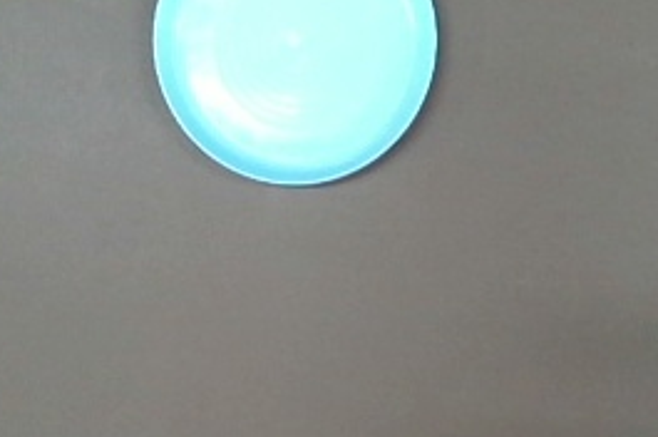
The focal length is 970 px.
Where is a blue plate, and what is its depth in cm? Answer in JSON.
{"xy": [296, 38], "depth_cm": 63.6}
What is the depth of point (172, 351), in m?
0.670
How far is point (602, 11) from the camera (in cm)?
63.5
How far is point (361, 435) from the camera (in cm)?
67.5
